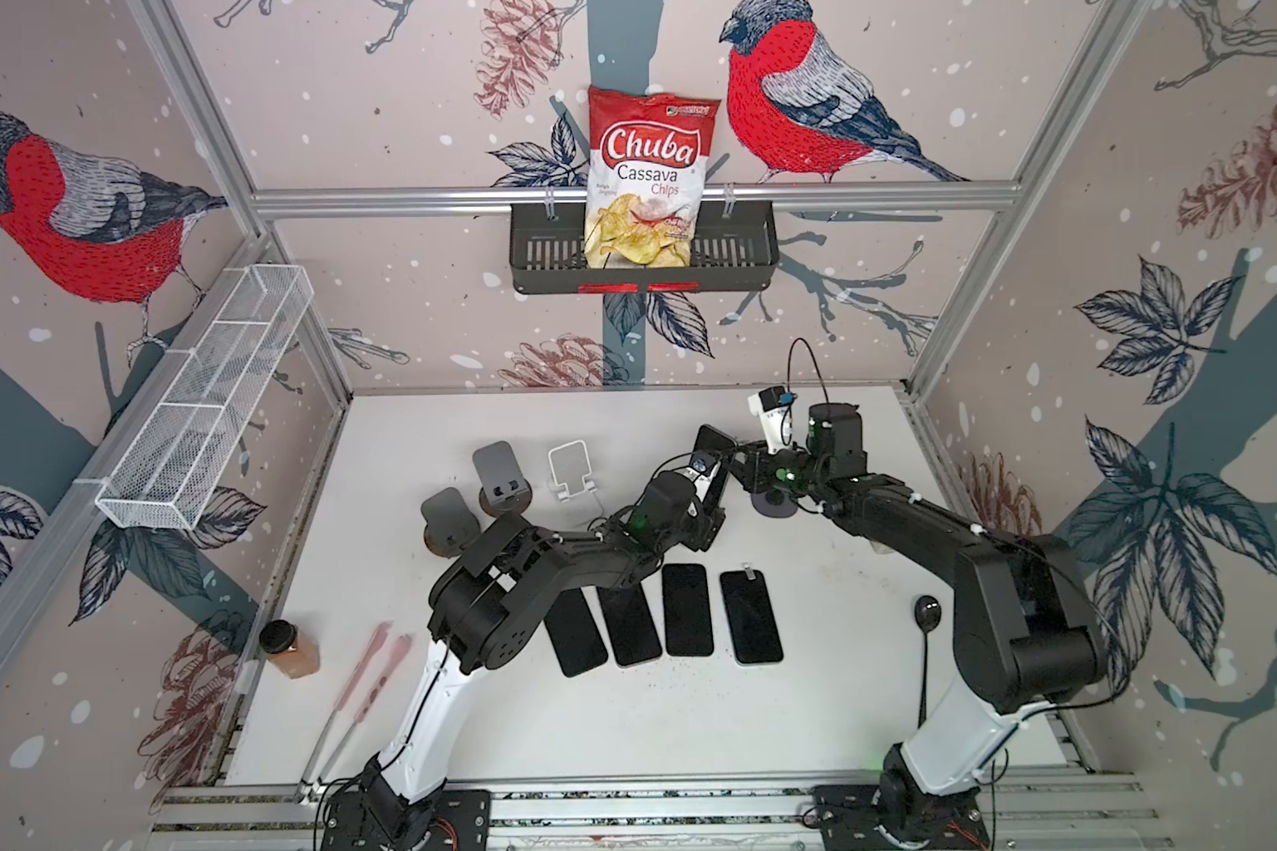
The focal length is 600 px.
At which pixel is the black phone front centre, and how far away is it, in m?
(747, 601), 0.943 m
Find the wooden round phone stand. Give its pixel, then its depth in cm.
(504, 489), 101.1 cm
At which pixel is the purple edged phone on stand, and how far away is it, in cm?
(632, 635), 89.6 cm
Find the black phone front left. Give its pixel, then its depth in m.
(690, 627), 0.901 m
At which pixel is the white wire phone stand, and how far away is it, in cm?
(570, 464), 99.7 cm
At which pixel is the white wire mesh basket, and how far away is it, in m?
(162, 471), 0.716 m
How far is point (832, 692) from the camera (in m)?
0.857
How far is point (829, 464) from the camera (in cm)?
75.1
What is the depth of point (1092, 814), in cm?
75.8
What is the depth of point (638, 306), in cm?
114.5
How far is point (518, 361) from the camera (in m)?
1.235
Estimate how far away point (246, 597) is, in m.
0.958
